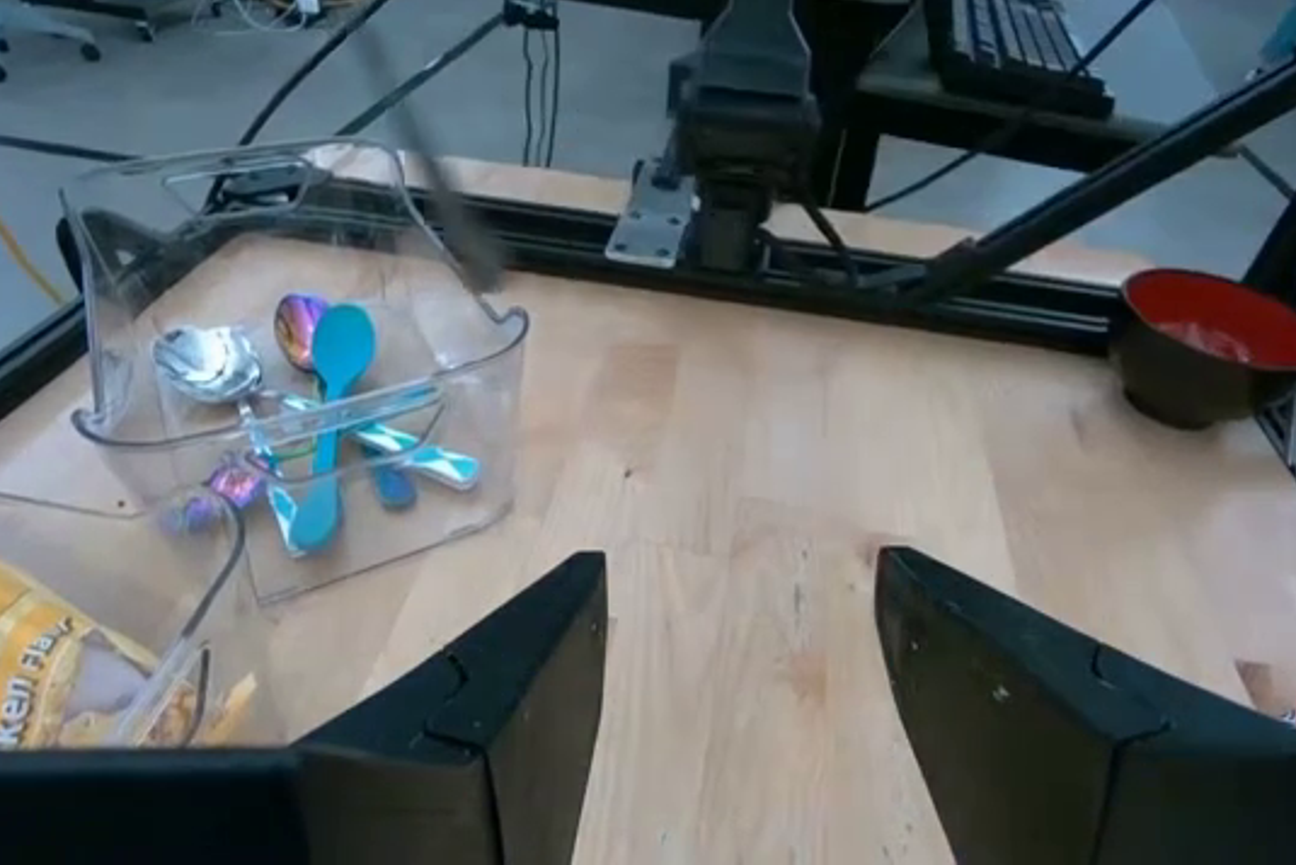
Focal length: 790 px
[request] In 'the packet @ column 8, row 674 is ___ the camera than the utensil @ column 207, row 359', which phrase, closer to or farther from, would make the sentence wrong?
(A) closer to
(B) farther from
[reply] B
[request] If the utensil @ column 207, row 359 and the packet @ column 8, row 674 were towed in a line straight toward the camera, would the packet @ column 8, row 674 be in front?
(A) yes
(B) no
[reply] A
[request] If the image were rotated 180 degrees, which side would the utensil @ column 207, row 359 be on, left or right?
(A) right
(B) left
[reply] A
